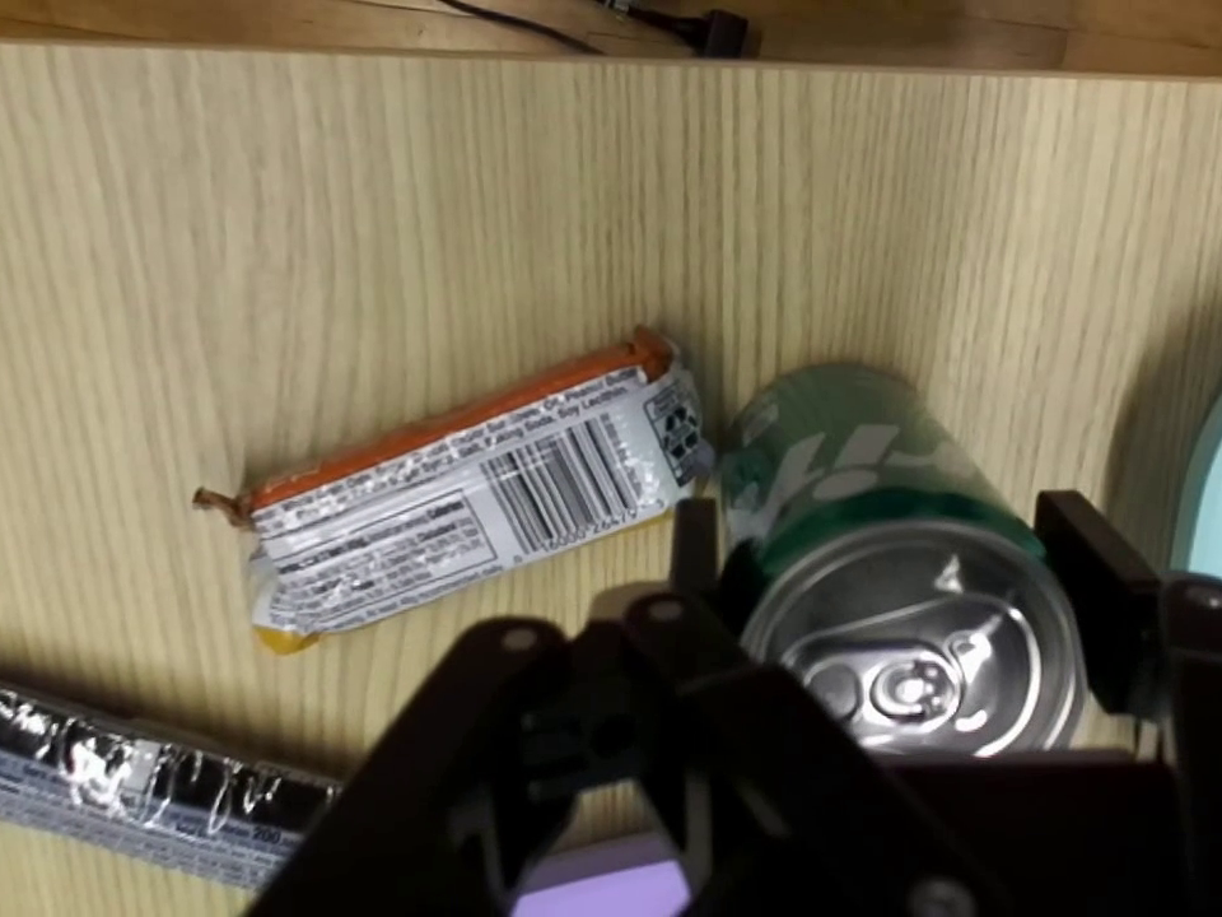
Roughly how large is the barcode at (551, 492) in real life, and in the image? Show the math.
Actual size: about 3.1 cm
Edges: (505, 512), (631, 460)
Size in the image = sqrt((631 - 505)^2 + (512 - 460)^2) = 136 px
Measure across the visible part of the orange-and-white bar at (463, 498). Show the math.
Actual size: about 3.9 cm
Edges: (434, 417), (492, 574)
Size in the image = sqrt((492 - 434)^2 + (574 - 417)^2) = 167 px
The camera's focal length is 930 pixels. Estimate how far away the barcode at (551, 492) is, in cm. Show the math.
Depth = focal length * actual size / size in the image = 930 * 3.1 / 136 = 21.2 cm
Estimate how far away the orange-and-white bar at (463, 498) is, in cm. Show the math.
Depth = focal length * actual size / size in the image = 930 * 3.9 / 167 = 21.7 cm
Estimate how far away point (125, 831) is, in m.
0.242
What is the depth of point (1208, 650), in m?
0.109
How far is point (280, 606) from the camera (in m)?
0.234
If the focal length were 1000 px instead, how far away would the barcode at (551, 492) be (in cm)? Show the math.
Depth = focal length * actual size / size in the image = 1000 * 3.1 / 136 = 22.8 cm
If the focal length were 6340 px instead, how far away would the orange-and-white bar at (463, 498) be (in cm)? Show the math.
Depth = focal length * actual size / size in the image = 6340 * 3.9 / 167 = 148.1 cm
